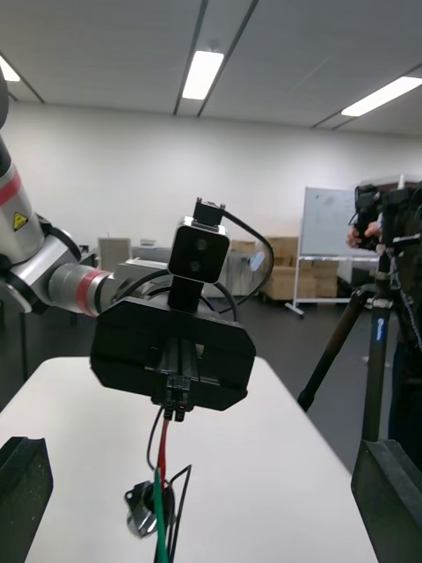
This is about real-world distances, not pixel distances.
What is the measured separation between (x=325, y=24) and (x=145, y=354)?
13.010ft

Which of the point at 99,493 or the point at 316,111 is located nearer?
the point at 99,493

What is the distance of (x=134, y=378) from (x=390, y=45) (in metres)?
4.468

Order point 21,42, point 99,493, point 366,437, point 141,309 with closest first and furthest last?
point 141,309 → point 99,493 → point 366,437 → point 21,42

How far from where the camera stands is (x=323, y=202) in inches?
189.93

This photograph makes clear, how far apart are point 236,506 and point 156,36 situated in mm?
4054

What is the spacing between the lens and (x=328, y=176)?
5.791 m

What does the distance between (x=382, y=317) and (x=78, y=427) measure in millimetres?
810

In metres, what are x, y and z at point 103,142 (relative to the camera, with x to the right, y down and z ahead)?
(-1.541, -2.104, 5.152)

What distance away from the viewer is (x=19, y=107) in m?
4.922

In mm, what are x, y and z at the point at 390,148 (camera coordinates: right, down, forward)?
(3185, -2318, 5909)

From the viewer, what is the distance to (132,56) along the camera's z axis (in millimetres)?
3779

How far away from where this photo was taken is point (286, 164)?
5664 millimetres

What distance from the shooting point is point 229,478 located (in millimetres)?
616

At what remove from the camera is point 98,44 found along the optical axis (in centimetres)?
355.3

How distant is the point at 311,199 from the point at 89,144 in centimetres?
334.2

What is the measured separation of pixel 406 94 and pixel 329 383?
13.506ft

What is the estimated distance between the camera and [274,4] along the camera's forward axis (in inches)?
115.28

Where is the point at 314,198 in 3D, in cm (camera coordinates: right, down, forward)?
(150.6, -117.2, 480.6)

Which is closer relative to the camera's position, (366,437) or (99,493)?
(99,493)

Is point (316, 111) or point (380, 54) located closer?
point (380, 54)

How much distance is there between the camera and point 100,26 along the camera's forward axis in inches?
129.09

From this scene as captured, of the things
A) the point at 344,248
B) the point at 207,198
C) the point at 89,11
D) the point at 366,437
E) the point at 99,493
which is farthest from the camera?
the point at 207,198
